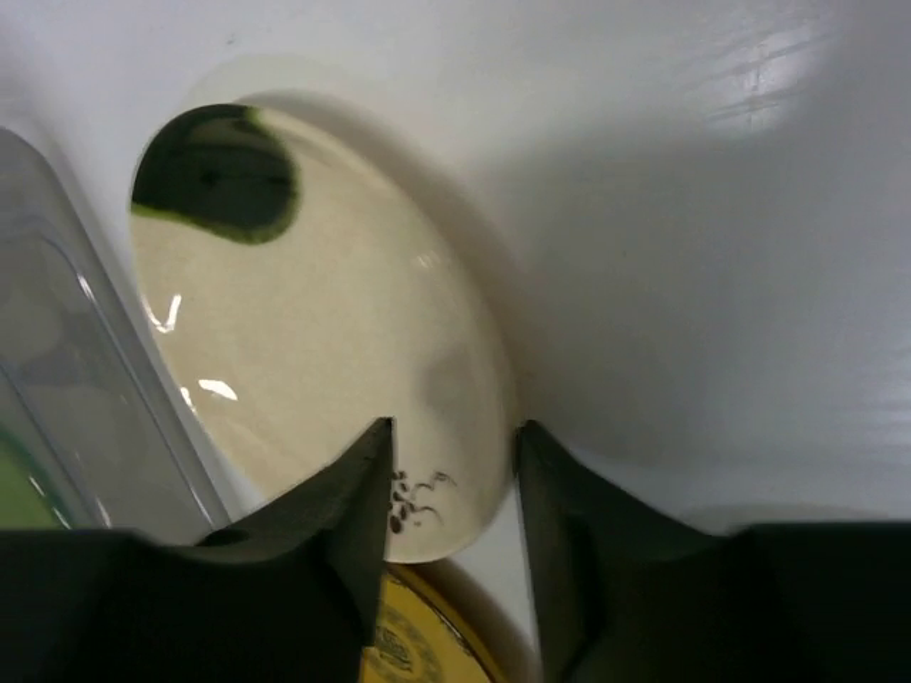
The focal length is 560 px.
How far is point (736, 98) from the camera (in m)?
0.098
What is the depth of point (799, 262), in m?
0.104
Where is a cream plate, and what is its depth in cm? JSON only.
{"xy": [313, 327], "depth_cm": 16.1}
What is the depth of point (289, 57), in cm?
14.3
